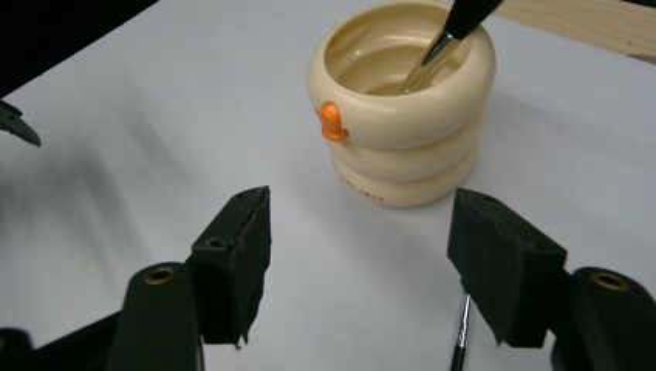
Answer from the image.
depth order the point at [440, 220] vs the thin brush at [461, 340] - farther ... the point at [440, 220]
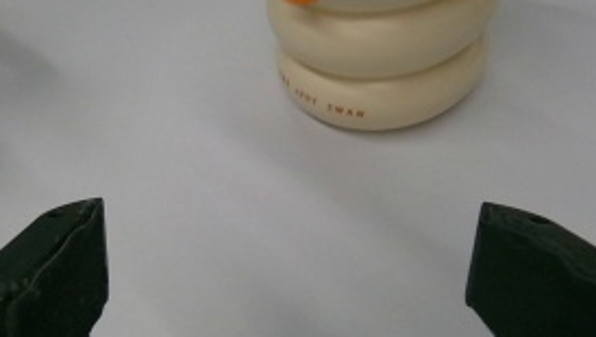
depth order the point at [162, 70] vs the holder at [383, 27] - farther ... the point at [162, 70]
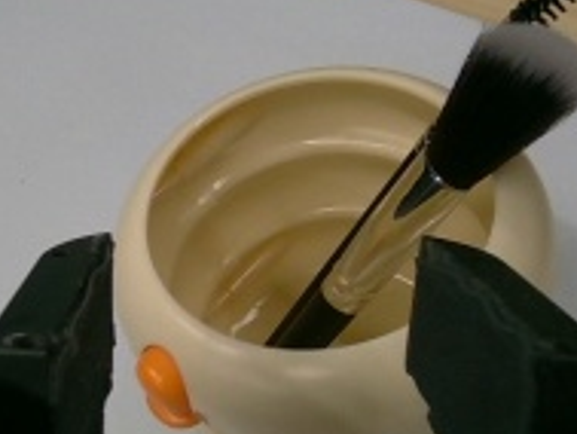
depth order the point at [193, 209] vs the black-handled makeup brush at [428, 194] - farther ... the point at [193, 209]
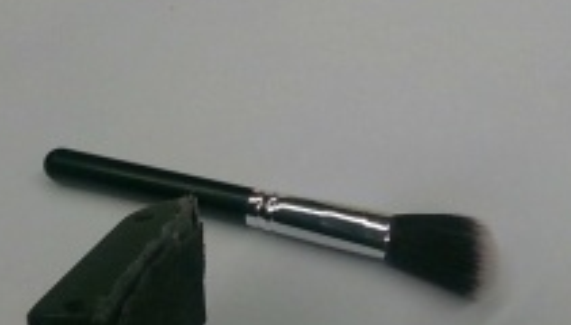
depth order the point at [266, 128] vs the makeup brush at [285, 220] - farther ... the point at [266, 128]
